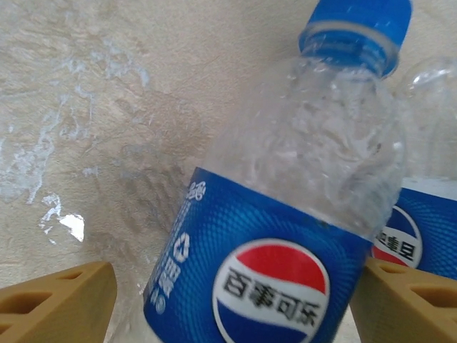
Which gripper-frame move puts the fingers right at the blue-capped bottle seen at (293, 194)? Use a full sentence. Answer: In gripper coordinates, the offset from the fingertips to the blue-capped bottle seen at (293, 194) is 1.6 centimetres to the right, 3.7 centimetres up and 1.1 centimetres back.
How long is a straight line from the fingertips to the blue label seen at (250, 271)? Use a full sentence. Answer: The Euclidean distance from the gripper fingertips to the blue label seen at (250, 271) is 3.0 centimetres.
